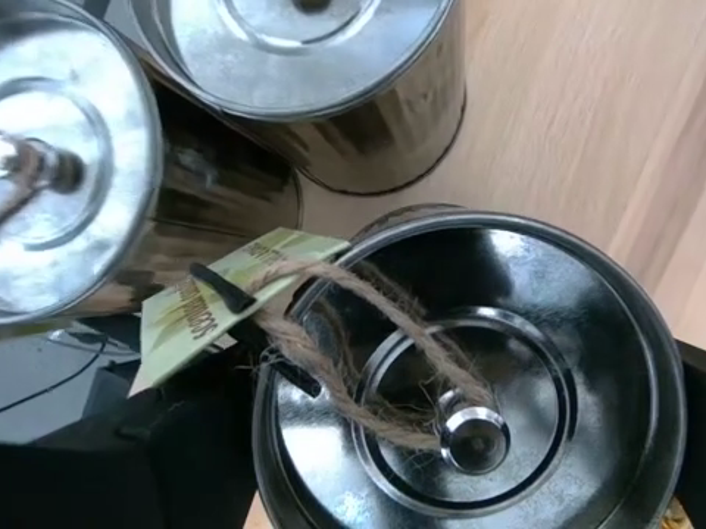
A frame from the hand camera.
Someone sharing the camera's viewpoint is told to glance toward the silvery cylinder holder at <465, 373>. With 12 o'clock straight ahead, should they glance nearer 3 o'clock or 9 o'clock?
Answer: 3 o'clock
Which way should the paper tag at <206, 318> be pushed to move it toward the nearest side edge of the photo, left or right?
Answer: Left
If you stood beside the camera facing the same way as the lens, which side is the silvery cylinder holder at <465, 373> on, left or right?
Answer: Right
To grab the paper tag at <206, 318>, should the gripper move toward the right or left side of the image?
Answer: Left
